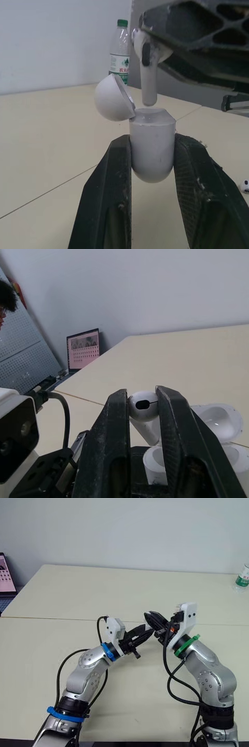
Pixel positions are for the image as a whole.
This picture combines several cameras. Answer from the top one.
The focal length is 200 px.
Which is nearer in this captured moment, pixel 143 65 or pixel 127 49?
pixel 143 65

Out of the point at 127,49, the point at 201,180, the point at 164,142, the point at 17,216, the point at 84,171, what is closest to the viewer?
the point at 201,180

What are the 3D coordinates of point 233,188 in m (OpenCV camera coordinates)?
(0.033, 0.020, 0.061)

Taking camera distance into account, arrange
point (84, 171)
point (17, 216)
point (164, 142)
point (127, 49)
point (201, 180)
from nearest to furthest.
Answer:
point (201, 180), point (164, 142), point (17, 216), point (84, 171), point (127, 49)

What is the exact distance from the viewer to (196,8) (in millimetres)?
63

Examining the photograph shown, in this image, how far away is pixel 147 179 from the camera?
3.47 inches

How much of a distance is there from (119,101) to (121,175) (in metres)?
0.030

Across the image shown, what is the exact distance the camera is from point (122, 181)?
0.065 m

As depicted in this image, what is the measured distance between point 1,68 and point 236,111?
592mm

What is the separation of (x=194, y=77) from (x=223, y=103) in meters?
0.055

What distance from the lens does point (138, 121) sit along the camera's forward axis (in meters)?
0.084

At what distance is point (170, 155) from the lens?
0.281ft

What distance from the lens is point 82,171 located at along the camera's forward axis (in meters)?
0.273

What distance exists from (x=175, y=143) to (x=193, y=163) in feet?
0.067

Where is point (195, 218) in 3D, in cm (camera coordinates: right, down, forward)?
(2.2, 2.9, 6.2)

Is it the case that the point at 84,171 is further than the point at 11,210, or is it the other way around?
the point at 84,171

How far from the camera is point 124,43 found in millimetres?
625

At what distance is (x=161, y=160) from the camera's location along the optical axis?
84mm

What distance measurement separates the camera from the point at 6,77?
56.3 centimetres

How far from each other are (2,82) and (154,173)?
59.7 cm

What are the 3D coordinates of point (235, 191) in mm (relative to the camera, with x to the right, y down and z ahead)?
(34, 20, 61)

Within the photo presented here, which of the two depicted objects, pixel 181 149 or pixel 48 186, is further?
pixel 48 186
